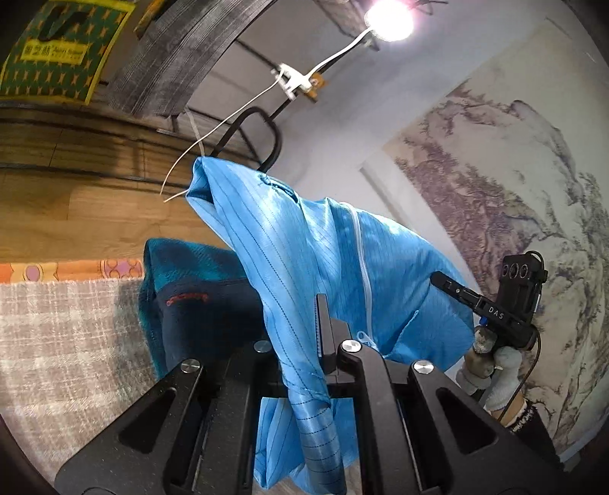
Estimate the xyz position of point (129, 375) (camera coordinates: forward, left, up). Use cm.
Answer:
(13.7, 15.4, -11.8)

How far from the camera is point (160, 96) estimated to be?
13.85 inches

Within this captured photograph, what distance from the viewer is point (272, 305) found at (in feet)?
0.285

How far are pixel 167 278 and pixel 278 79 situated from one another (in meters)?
0.610

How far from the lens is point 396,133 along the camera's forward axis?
91.0cm

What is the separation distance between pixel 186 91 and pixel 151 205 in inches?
16.23

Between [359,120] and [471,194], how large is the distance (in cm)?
62.6

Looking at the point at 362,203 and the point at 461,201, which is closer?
the point at 461,201

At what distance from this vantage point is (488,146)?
0.670 meters

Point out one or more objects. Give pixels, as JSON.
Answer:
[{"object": "woven grey-and-cream rug", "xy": [64, 335]}, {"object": "white zip", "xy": [363, 266]}, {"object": "orange patterned mat", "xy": [76, 271]}, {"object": "ink landscape wall hanging", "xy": [513, 182]}]

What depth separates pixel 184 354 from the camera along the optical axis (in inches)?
5.33

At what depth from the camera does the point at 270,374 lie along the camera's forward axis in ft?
0.241

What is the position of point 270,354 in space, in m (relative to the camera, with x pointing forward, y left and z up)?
(0.079, 0.013, -0.042)

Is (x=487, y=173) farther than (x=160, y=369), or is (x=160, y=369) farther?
(x=487, y=173)

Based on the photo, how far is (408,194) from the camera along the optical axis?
890 mm

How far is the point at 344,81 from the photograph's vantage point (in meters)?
1.063

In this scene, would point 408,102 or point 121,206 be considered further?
point 408,102

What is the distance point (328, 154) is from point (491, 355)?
3.644 feet
